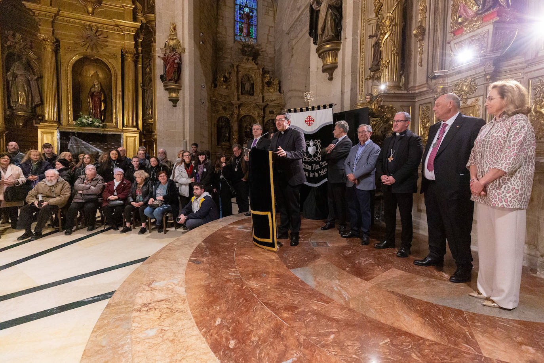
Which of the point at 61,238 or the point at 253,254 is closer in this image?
the point at 253,254

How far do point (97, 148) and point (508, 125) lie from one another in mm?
11571

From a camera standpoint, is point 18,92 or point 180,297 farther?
point 18,92

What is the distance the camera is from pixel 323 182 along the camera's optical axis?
4.99 m

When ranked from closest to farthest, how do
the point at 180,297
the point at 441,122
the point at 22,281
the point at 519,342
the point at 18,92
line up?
the point at 519,342
the point at 180,297
the point at 441,122
the point at 22,281
the point at 18,92

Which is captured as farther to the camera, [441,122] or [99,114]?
[99,114]

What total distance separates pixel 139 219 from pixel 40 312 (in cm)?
356

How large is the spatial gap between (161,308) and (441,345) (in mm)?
1706

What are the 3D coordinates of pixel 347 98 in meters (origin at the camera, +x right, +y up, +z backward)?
(1.65, 1.82, -6.24)

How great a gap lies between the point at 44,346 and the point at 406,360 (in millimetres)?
2414

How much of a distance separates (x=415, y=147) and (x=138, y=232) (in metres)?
4.74

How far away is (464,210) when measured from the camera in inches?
94.9

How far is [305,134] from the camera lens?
18.1 ft

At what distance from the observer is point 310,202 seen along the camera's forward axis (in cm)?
502

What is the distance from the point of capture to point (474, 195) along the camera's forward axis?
214 centimetres

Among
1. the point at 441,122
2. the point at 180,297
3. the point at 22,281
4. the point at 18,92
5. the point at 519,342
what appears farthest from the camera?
the point at 18,92

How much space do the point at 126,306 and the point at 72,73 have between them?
11716 mm

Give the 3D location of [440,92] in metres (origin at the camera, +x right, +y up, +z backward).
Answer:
(2.44, 1.29, -4.14)

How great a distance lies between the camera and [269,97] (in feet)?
43.8

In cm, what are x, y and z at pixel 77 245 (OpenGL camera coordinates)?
(-303, -100, -445)

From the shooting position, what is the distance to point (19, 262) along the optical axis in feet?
12.2

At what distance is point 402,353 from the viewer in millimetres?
1489

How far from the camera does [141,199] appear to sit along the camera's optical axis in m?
5.39
